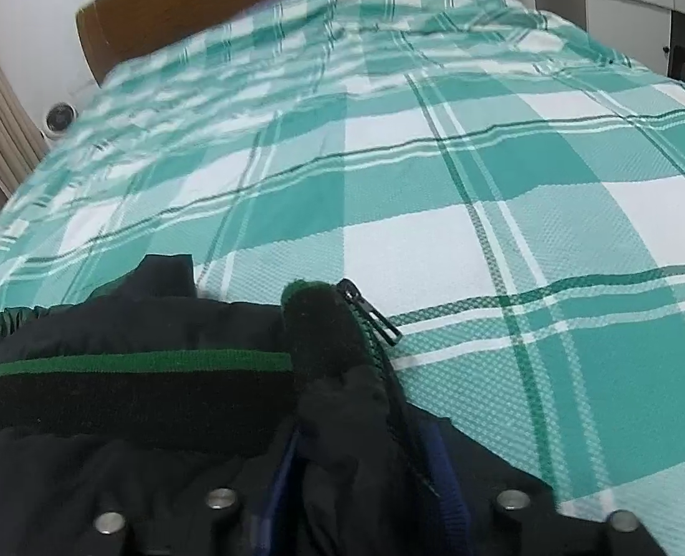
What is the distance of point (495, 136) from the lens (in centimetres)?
28.7

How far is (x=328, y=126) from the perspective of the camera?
0.380 m

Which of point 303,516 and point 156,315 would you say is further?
point 156,315

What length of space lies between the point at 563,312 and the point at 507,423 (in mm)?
64

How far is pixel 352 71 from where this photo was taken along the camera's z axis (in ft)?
1.793

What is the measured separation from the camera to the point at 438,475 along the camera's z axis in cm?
8.0

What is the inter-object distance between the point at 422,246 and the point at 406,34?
762mm

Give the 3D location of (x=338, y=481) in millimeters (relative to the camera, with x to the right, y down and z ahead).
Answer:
(-2, 50, 86)

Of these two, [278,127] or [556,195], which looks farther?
[278,127]

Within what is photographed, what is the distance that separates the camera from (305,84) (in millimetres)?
561

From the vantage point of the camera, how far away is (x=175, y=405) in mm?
122

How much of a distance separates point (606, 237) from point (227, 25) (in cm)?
139.2

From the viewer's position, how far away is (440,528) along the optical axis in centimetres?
6.9

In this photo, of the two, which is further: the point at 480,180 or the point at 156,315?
the point at 480,180

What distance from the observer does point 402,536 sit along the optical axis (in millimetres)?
74

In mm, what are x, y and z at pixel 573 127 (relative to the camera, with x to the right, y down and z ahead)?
(195, -137, 272)

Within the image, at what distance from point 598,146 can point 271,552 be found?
0.328 m

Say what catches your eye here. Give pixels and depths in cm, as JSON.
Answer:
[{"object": "teal-and-white plaid bedspread", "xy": [259, 61], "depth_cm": 92.2}]
